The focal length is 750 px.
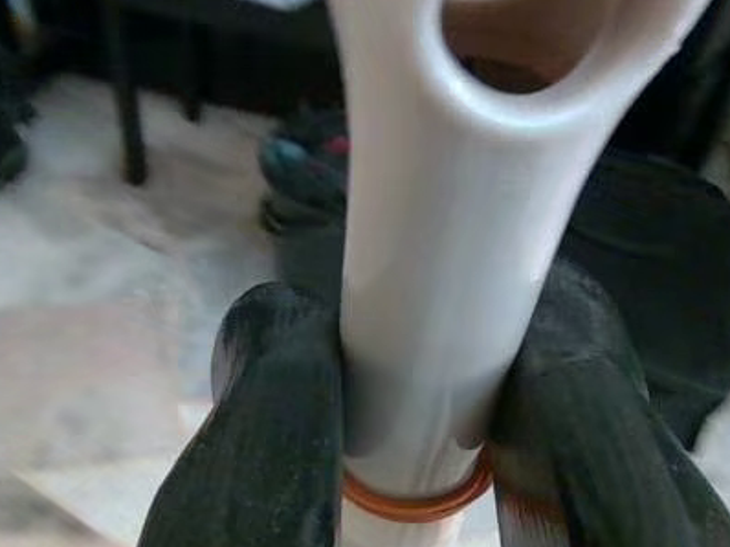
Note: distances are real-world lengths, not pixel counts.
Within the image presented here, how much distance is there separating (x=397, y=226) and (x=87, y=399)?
1.038m

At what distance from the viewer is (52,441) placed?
96.7 centimetres

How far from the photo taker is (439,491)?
0.320ft

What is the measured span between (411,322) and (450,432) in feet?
0.063

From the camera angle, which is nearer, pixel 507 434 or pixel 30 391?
pixel 507 434

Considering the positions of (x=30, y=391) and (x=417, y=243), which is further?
(x=30, y=391)

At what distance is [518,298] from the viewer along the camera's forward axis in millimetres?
74

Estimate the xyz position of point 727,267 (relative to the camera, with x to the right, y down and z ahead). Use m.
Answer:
(0.488, -0.009, 1.009)

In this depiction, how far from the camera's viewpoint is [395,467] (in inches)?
3.63

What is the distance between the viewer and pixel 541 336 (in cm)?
8.4

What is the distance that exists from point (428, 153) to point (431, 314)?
1.8cm

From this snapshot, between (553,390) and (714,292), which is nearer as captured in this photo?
(553,390)

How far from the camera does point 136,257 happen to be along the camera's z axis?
4.032ft

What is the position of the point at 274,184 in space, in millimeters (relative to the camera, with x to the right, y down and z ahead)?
(-120, -118, 993)

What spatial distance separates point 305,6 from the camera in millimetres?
1029

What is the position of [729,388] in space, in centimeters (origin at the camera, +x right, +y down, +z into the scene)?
(41.5, 13.0, 85.1)

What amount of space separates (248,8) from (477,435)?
1056 mm

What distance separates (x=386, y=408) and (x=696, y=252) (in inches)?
41.10

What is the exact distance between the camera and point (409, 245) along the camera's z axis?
0.068 metres

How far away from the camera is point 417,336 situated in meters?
0.076
